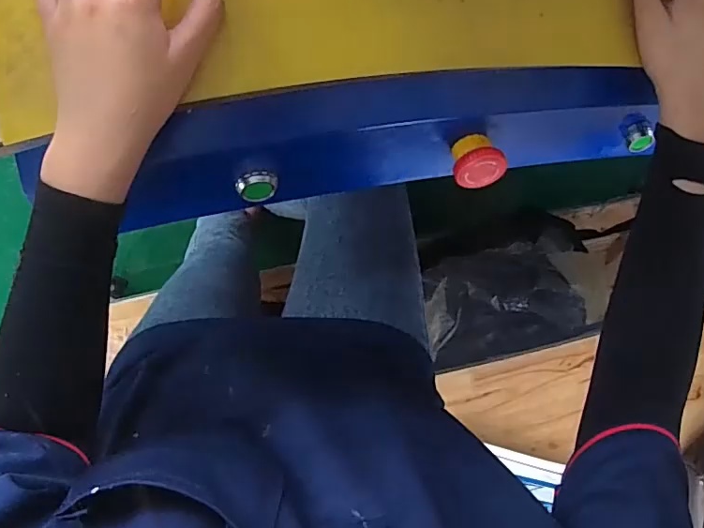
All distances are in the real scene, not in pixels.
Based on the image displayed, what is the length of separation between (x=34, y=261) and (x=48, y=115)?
0.285ft

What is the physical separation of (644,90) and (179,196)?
34.8cm

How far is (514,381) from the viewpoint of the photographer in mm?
727

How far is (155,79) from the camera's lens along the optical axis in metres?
0.274

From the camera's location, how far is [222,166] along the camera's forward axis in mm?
384

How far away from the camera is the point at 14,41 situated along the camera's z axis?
279 millimetres

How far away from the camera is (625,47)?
34.7 centimetres

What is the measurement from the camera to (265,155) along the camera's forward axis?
378 millimetres

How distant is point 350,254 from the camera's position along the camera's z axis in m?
0.653

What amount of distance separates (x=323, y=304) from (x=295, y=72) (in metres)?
0.342

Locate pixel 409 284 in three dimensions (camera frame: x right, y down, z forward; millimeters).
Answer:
(65, 23, 657)

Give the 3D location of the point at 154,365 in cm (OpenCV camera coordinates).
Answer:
(-17.7, 9.0, 49.1)

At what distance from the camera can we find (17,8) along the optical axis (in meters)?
0.272

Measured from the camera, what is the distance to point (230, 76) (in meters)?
0.314

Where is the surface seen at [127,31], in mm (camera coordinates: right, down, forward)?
(-107, -119, 256)
